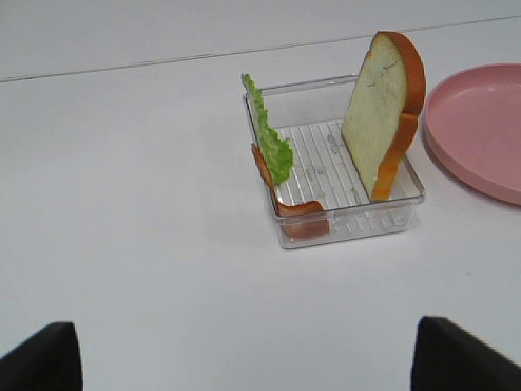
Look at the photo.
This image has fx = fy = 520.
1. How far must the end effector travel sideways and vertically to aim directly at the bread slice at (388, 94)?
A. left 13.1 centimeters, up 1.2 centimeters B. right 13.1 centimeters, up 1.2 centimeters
B. right 13.1 centimeters, up 1.2 centimeters
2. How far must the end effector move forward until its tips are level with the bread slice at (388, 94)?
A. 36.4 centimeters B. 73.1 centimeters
A. 36.4 centimeters
